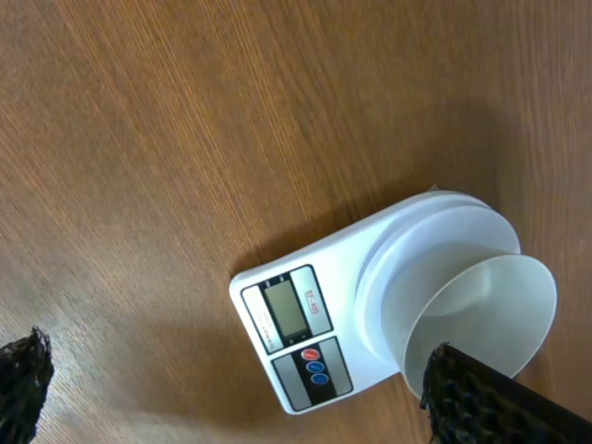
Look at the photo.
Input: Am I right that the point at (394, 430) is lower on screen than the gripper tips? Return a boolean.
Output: true
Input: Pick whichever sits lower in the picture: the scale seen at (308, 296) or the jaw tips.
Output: the jaw tips
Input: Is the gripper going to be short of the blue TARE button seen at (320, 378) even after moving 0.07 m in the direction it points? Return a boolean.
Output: true
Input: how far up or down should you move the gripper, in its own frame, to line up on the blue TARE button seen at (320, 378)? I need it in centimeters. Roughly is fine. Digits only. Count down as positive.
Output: 19
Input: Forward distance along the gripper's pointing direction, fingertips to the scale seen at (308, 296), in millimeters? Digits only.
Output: 173
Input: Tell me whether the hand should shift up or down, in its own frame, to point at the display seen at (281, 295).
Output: down
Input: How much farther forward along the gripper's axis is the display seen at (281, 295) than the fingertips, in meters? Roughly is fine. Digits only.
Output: 0.17
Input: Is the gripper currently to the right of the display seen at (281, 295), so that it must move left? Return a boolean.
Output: false
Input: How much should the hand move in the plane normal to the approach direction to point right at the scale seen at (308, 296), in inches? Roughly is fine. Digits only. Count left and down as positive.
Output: (-2, 4)
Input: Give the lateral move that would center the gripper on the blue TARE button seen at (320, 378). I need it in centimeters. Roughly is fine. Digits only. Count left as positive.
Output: -6
